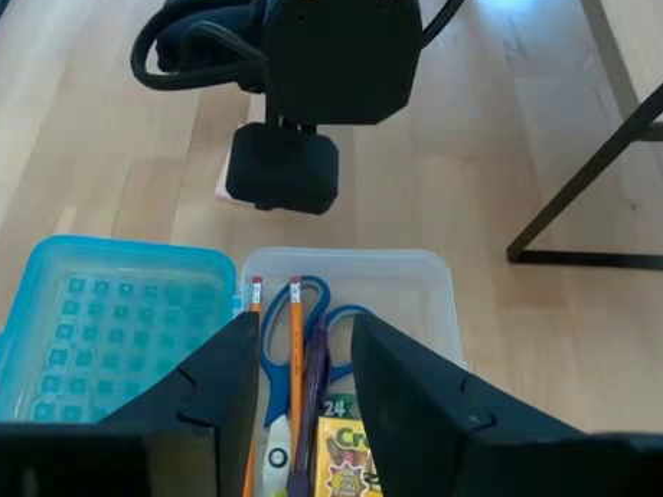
Poking the blue-handled scissors at 276,368 so it drifts away from the blue lid at 121,306: left or right side, as the camera sees it? Format: JSON -> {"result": "left"}
If the gripper slid straight sideways into the blue lid at 121,306, which side of the blue lid at 121,306, as the camera sees it, would not take the hit, right or left? Format: JSON -> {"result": "left"}
